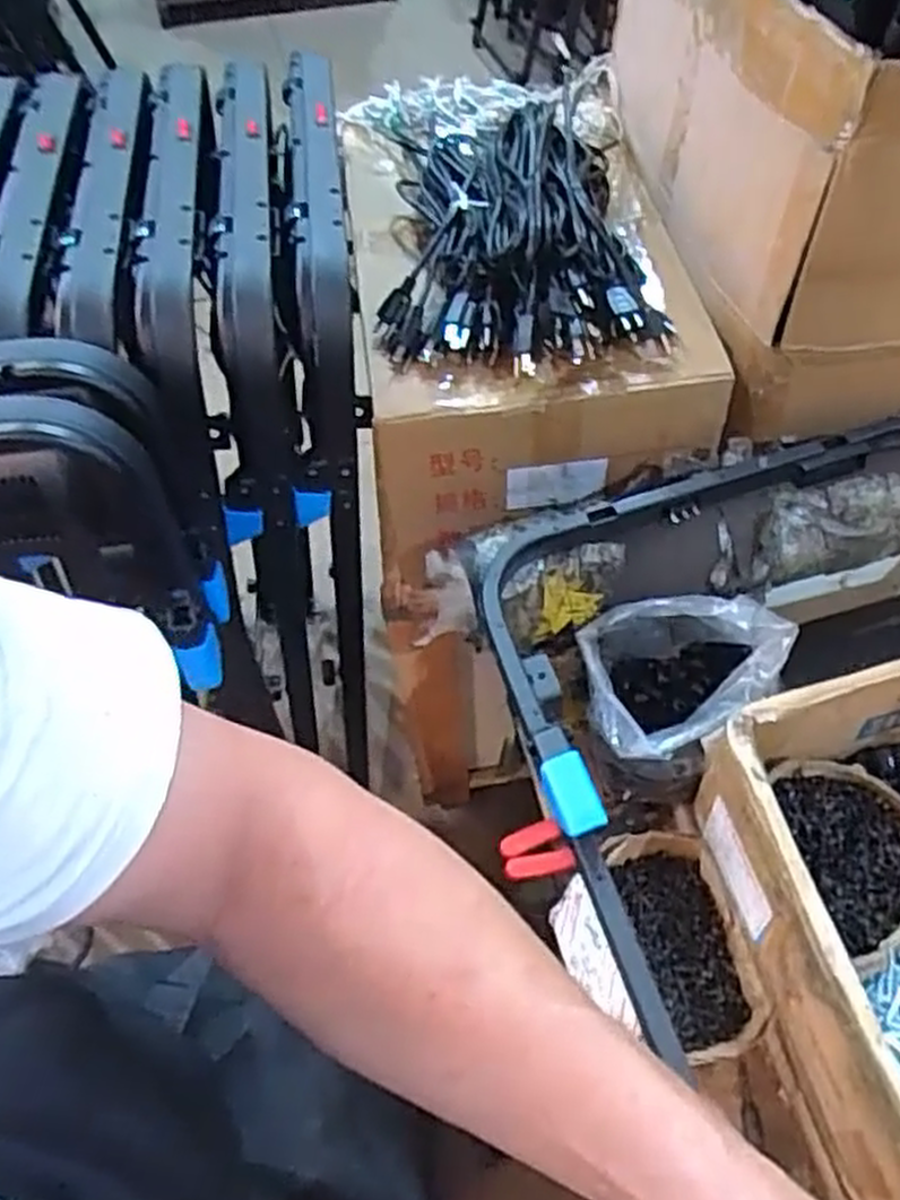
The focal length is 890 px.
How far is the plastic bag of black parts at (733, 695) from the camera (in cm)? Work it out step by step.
Edge pixels: (575, 637), (797, 637)
Physical span ≈ 20.4 cm
Span in pixels = 797 − 575 = 222 px
Distance from the camera = focal length × physical span ÷ span in pixels = 890 × 20.4 ÷ 222 = 81.8 cm
